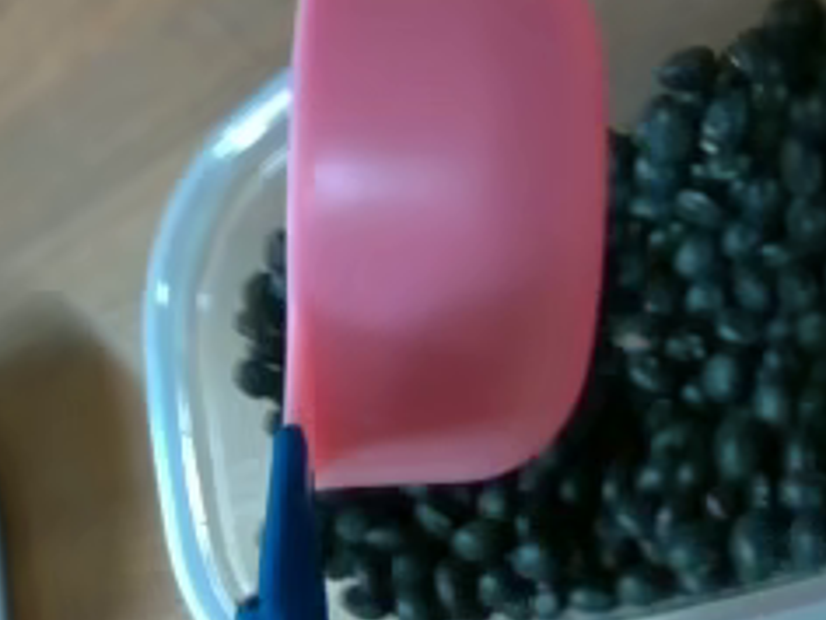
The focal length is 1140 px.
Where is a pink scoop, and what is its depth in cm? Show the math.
Pixel: (449, 145)
Opposite edges: (290, 198), (604, 212)
Size in pixels = √((604 - 290)² + (212 - 198)²) = 314 px
Physical size ≈ 3.6 cm
Depth = focal length · physical size / size in pixels = 1140 · 3.6 / 314 = 13.1 cm
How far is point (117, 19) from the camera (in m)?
0.372
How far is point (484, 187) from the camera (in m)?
0.125
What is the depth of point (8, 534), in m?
0.407
